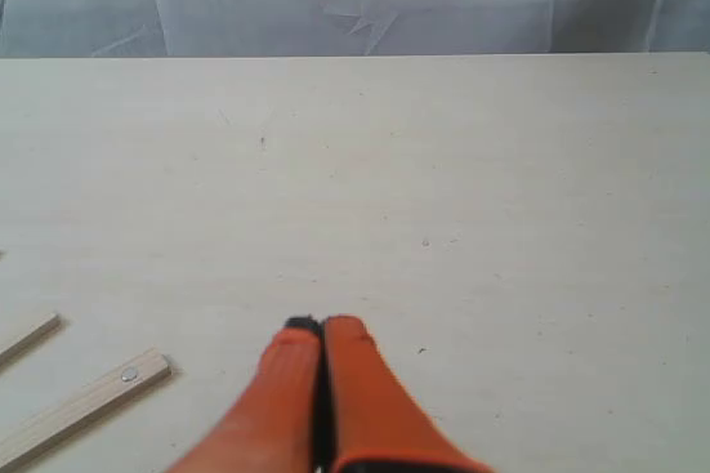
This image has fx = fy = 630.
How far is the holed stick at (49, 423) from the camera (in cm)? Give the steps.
Actual span ≈ 1.6 cm
Endpoints: (43, 414), (60, 440)
Apparent span = √((60 − 43)² + (440 − 414)²) = 31 px
Distance = focal length × actual span / apparent span = 630 × 1.6 / 31 = 32.5 cm
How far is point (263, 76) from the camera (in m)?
0.651
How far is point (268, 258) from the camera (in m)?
0.409
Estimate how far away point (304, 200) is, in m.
0.461
